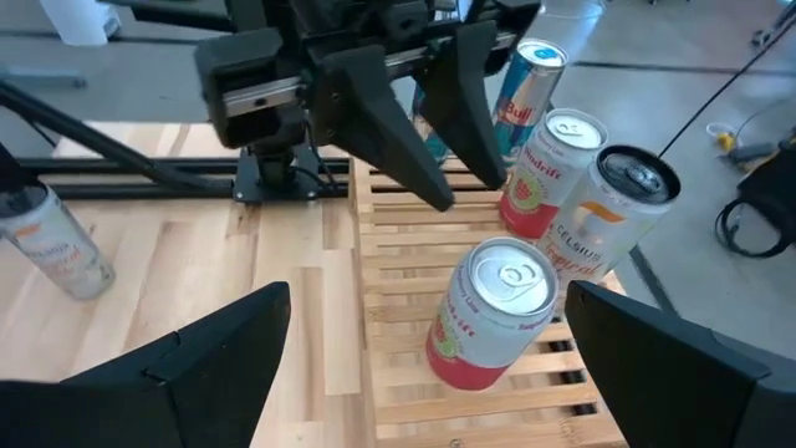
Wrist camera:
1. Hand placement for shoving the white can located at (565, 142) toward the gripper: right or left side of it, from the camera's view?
right
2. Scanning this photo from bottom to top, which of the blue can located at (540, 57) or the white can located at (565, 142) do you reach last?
the blue can
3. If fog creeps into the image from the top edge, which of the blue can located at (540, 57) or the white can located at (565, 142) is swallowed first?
the blue can
